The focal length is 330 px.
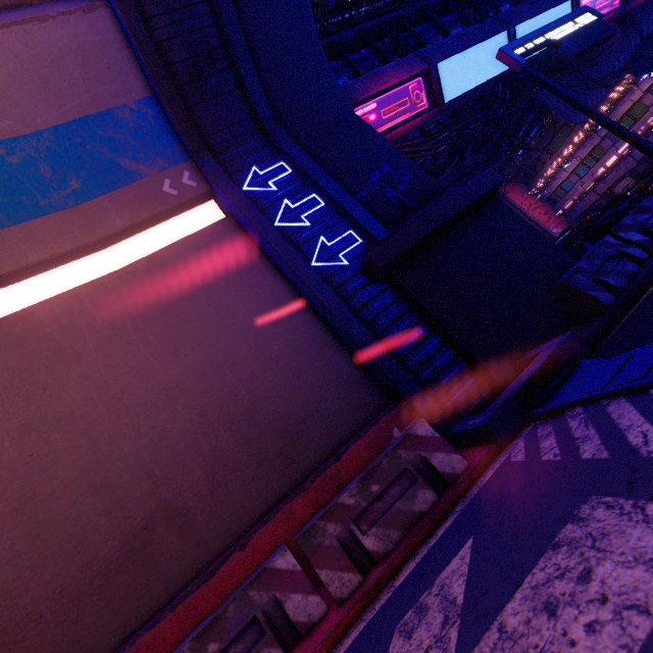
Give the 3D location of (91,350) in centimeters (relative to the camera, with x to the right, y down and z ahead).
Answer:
(-483, 49, 670)

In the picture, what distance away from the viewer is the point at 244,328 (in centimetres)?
741

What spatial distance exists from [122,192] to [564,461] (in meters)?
9.80

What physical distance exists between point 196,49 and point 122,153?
9.92 ft

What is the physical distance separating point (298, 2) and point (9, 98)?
24.2 feet

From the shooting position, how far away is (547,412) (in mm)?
4434

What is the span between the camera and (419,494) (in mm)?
4473

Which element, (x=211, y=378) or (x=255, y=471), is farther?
(x=211, y=378)

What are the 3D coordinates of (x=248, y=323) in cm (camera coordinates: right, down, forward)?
(-179, -6, 747)

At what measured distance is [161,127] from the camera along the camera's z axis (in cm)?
816

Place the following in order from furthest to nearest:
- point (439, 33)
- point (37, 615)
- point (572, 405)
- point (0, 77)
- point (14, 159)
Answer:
point (439, 33) > point (14, 159) > point (0, 77) > point (37, 615) > point (572, 405)

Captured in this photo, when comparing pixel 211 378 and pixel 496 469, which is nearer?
pixel 496 469

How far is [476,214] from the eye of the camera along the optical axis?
813cm

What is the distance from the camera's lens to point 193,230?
8.79m

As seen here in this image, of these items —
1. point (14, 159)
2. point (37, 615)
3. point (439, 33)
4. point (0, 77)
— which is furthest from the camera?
point (439, 33)

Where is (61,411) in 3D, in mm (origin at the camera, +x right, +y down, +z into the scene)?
(-4929, 1586, 6078)

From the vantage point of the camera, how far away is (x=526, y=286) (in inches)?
291

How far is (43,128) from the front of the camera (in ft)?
22.9

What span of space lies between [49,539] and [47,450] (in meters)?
1.42

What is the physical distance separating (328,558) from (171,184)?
8713 mm

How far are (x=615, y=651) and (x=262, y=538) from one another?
4735mm

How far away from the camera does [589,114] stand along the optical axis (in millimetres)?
9758

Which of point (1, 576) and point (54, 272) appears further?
point (54, 272)
